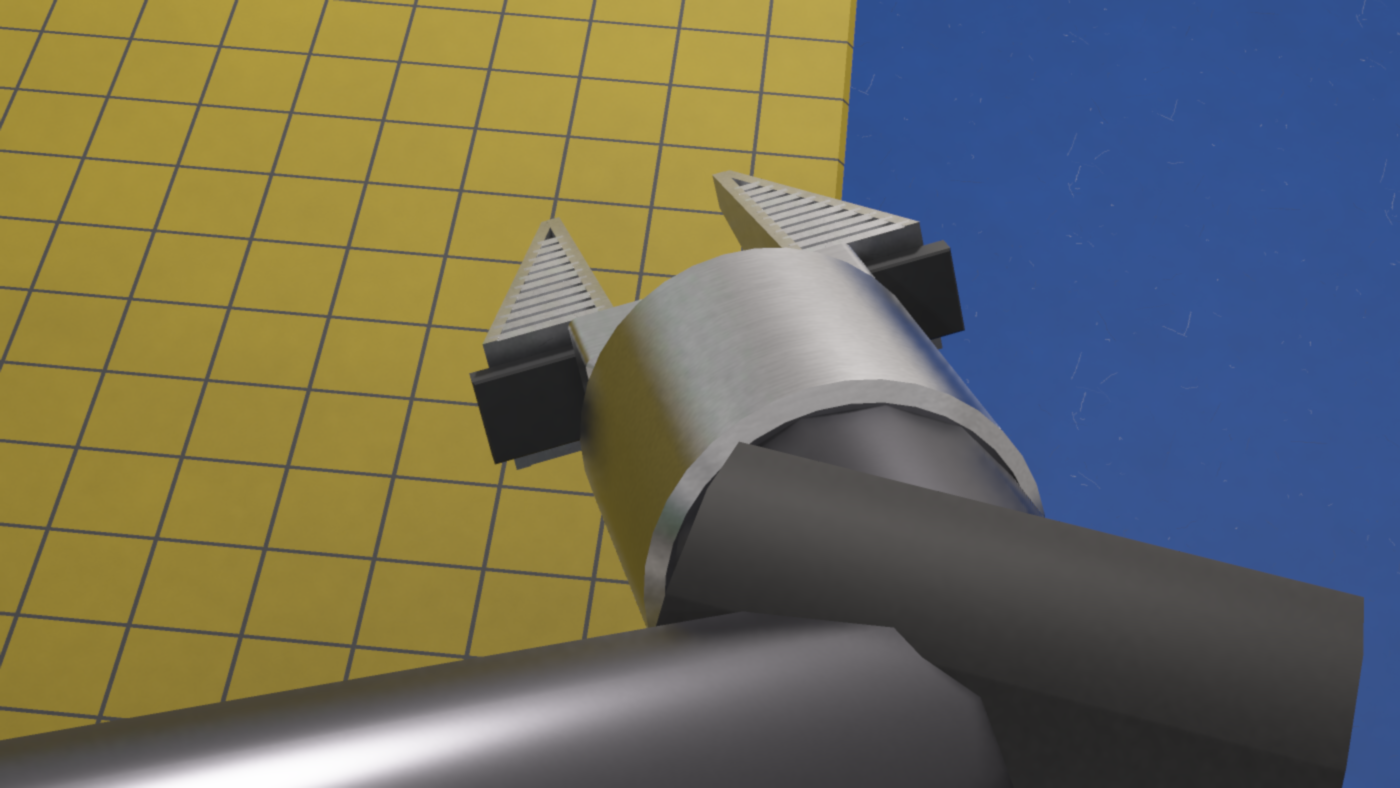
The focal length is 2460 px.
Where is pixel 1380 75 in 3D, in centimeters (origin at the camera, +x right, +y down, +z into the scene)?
(53.1, -24.8, 191.9)

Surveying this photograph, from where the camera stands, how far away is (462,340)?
27.05 inches

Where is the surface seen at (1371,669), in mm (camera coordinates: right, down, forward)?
(415, 170, 1520)

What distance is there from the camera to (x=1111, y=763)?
32.0cm

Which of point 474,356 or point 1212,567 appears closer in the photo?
point 1212,567

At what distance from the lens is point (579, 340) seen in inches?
19.43

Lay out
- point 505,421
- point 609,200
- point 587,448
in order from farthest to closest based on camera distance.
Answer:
point 609,200 > point 505,421 > point 587,448

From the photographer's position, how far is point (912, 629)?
0.33 m

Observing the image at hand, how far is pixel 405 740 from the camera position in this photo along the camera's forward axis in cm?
27.5

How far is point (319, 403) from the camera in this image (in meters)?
0.67

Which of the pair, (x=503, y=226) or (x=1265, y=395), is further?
(x=1265, y=395)

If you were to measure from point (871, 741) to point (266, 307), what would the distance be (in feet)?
1.36

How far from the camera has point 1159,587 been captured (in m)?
0.34

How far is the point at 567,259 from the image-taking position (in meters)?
0.56

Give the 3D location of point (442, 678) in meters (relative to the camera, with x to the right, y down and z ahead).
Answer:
(-0.031, 0.034, 0.293)

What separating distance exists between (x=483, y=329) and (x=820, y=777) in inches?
15.80

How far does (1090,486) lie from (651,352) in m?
1.19

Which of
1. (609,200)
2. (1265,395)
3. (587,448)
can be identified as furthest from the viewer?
(1265,395)

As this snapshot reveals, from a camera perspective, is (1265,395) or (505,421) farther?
(1265,395)

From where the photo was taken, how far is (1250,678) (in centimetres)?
32.6

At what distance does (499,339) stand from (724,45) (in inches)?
11.38

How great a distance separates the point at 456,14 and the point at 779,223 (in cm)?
27.1

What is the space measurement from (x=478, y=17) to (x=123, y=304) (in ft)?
0.53
